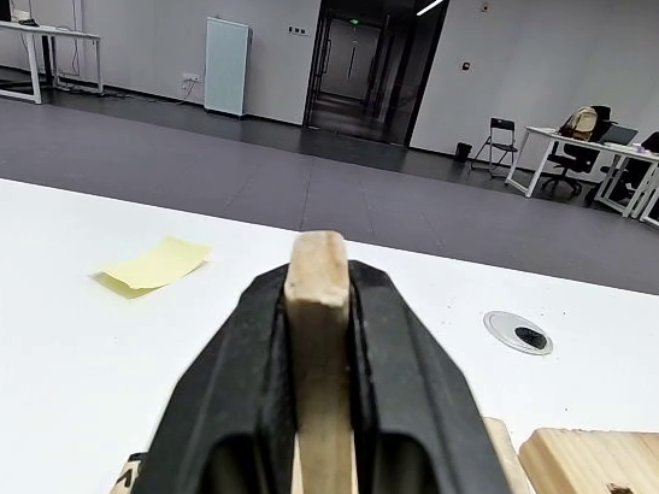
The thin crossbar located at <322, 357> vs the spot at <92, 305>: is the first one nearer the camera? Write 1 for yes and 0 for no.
1
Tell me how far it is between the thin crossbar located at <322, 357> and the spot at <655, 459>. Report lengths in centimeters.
24.0cm
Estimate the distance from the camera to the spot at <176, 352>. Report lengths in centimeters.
24.4cm
